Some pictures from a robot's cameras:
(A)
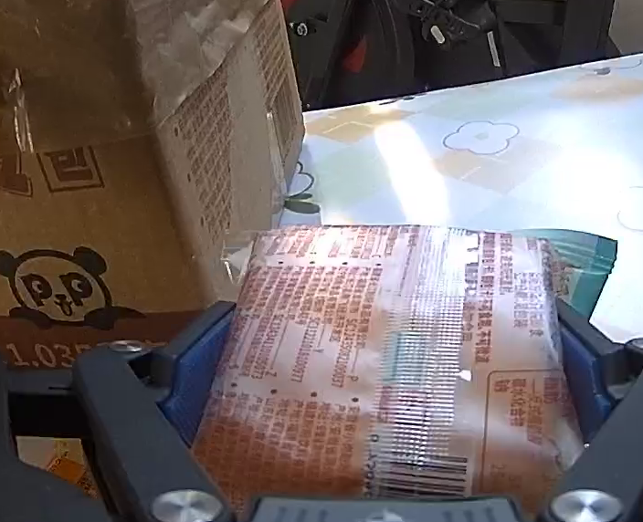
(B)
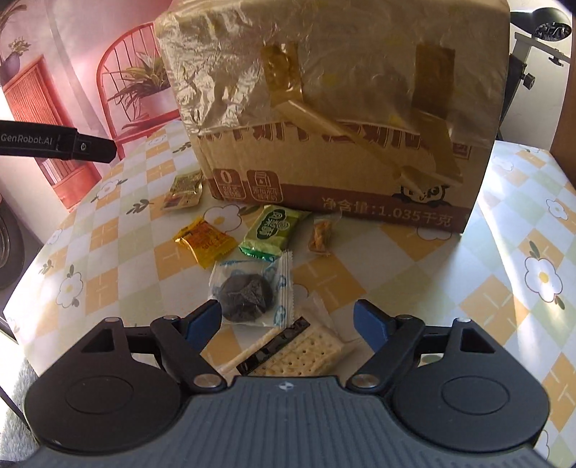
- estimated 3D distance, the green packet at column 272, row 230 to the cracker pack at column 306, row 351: 12.1 cm
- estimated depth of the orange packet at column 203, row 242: 26.2 cm
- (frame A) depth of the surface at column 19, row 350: 24.8 cm
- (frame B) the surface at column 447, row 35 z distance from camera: 11.1 cm
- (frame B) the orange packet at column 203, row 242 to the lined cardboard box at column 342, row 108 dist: 18.0 cm
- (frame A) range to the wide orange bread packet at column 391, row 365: 11.4 cm
